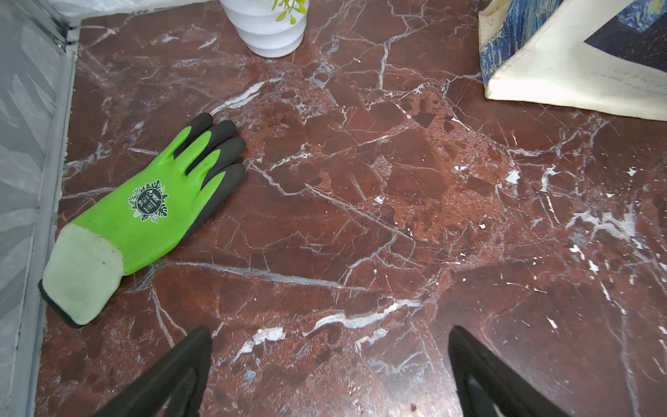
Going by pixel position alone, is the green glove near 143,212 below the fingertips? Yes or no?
no
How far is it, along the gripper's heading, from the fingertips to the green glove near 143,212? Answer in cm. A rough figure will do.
16cm
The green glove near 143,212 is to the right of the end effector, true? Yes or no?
no
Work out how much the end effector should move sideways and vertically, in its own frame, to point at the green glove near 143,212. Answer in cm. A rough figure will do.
20cm to the left, 3cm down
